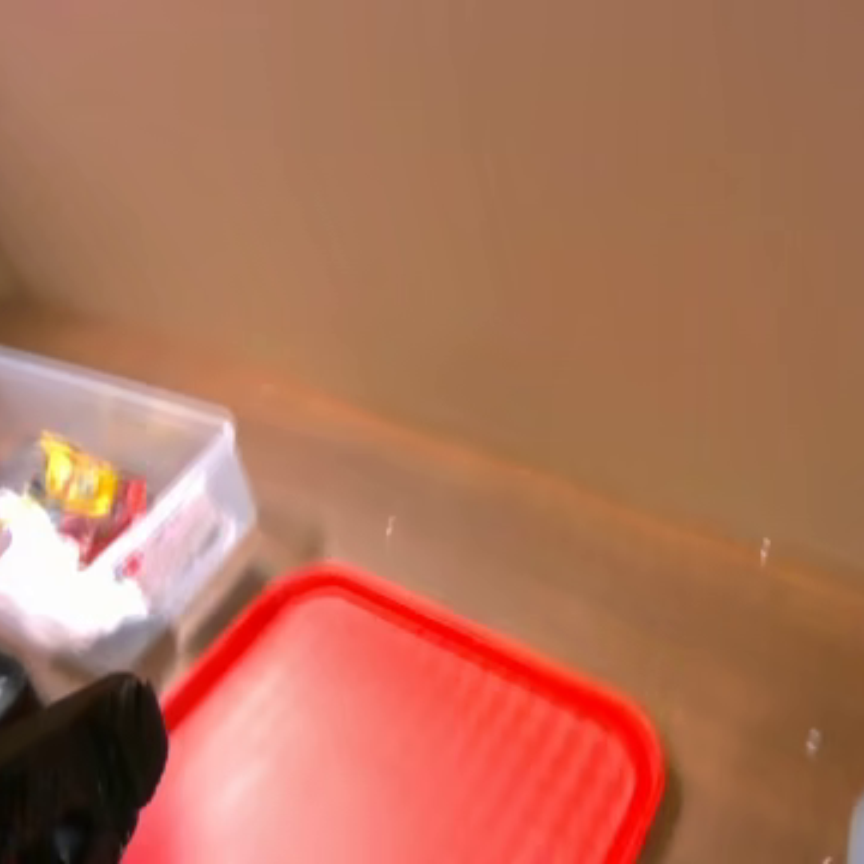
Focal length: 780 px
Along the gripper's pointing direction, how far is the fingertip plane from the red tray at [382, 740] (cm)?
The red tray at [382, 740] is 28.4 cm ahead.
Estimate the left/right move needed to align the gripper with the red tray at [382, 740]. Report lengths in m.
I'd say 0.088 m to the left.
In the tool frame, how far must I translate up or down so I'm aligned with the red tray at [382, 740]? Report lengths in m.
Go 0.302 m down.
